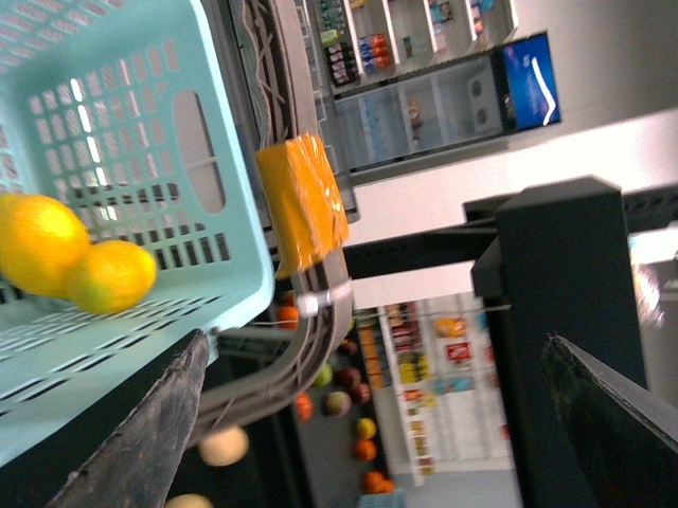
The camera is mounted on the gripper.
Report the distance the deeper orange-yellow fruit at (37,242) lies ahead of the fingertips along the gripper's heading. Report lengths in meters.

Approximately 0.195 meters.

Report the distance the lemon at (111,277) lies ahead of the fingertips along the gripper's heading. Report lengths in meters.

Approximately 0.191 meters.

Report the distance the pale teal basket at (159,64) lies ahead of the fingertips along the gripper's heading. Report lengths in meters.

Approximately 0.311 meters.

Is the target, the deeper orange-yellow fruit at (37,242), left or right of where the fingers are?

The answer is left.

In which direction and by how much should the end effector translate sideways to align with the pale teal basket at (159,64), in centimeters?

15.9 centimeters left, more or less.

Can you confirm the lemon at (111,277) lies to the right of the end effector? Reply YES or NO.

NO

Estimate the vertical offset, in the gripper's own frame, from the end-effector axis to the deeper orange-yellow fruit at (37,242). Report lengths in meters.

Move the gripper 0.075 meters down.

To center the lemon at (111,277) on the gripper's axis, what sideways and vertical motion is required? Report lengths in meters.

It's 0.180 meters left and 0.102 meters down.

